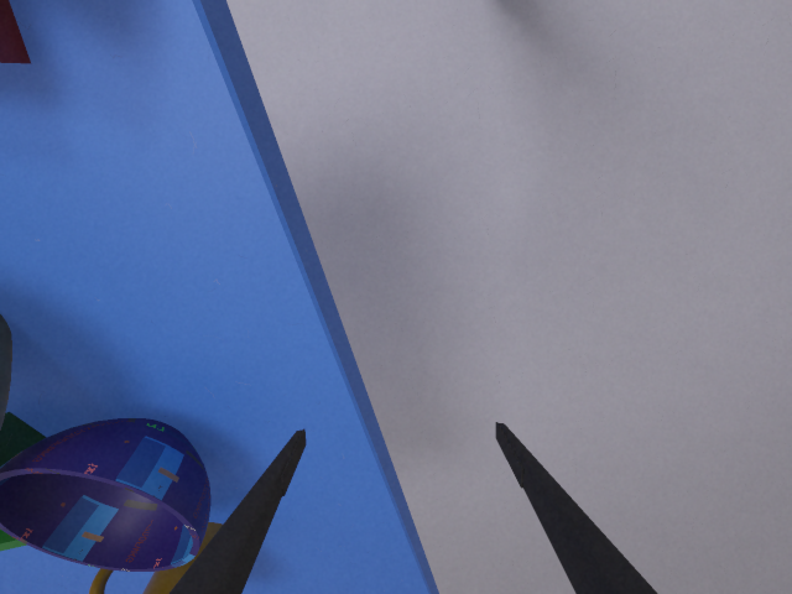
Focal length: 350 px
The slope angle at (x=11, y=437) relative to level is 90 deg.
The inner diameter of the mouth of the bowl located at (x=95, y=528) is 11.3 cm.
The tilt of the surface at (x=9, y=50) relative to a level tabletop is 90 deg.
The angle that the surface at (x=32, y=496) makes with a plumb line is 16 deg.
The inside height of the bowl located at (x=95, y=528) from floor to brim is 5.4 cm.
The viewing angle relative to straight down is 32 deg.
